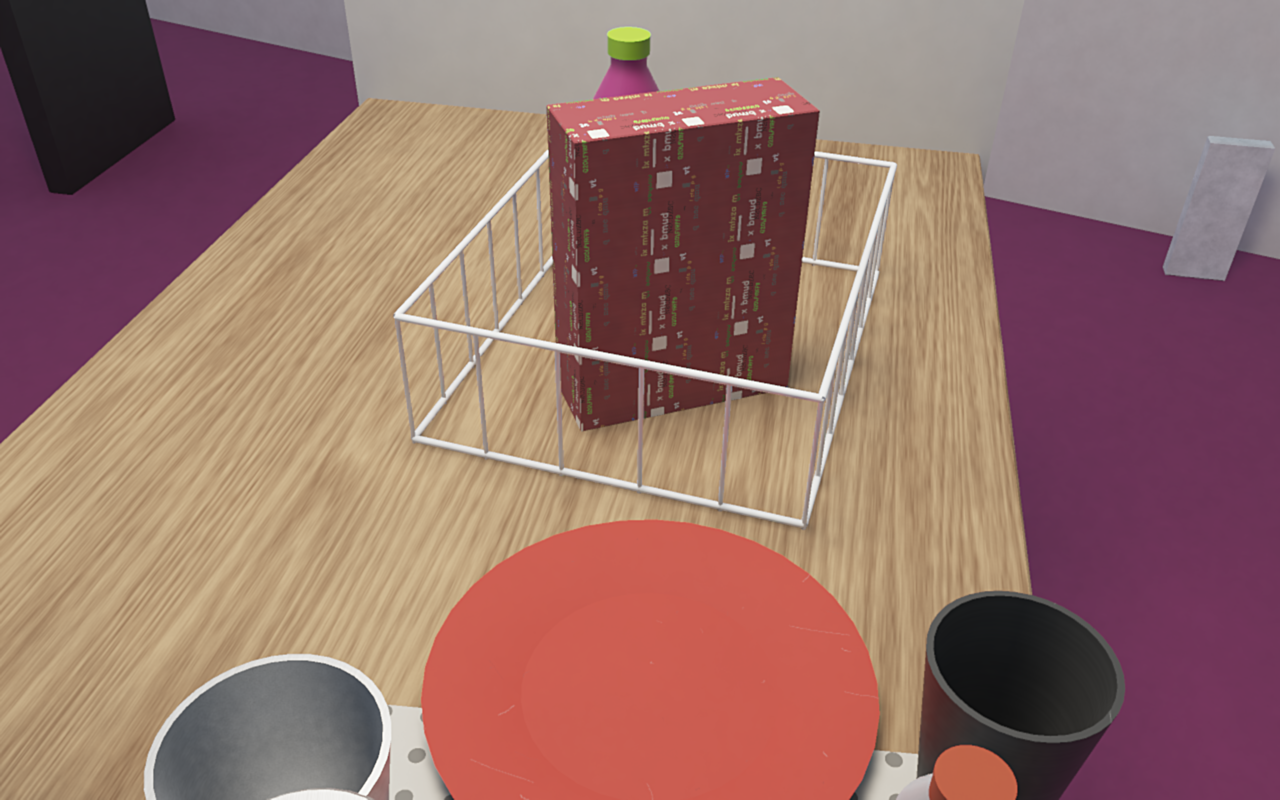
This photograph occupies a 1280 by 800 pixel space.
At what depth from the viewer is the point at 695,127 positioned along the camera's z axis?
2.108ft

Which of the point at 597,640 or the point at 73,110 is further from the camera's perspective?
the point at 73,110

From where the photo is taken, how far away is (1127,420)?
220.7 centimetres

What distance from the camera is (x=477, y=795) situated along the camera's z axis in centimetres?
50.7

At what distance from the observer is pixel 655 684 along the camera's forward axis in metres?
0.572

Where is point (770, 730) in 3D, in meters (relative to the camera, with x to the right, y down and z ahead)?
(0.065, 0.166, 0.550)

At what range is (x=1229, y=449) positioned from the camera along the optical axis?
2.137 m

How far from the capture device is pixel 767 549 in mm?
638

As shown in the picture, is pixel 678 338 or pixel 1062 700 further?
pixel 678 338

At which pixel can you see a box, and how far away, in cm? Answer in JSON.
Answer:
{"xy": [677, 241], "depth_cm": 68.4}

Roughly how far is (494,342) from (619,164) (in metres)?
0.237

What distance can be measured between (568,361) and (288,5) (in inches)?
138.41

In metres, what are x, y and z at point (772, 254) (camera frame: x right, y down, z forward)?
(0.086, -0.095, 0.715)

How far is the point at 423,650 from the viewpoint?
1.947ft

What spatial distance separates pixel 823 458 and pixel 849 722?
8.47 inches

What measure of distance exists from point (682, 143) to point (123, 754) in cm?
44.2

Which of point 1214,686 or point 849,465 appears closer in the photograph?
point 849,465

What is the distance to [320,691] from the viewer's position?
0.466 metres
